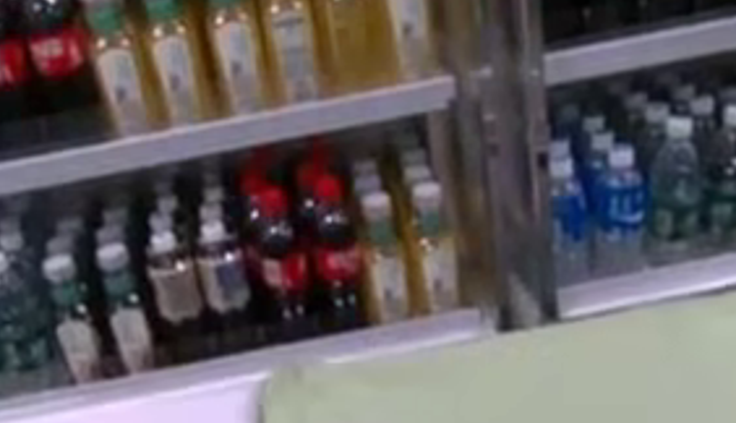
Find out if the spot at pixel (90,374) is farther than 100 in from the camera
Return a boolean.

false

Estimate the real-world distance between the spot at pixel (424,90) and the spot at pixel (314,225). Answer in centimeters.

Close to 22.9 cm.

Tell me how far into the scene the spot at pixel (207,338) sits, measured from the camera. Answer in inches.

Roughly 46.6 in from the viewpoint.

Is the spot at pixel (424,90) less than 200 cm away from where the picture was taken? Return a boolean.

true

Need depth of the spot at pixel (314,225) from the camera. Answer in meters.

The spot at pixel (314,225) sits about 1.152 m away.

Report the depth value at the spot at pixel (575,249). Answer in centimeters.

About 121.7 cm.

